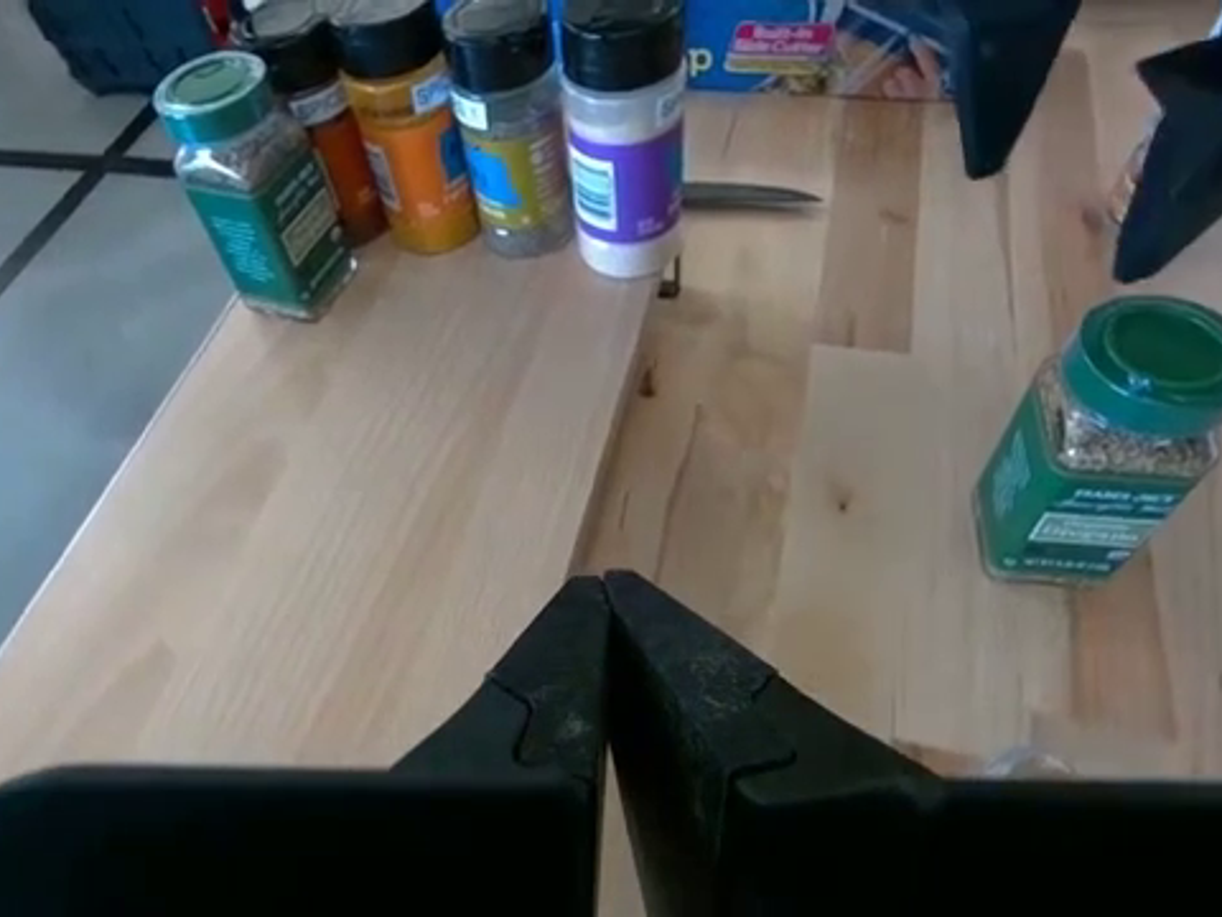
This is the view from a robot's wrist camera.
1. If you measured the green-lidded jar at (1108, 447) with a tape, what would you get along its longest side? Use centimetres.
Maybe 10.6 cm.
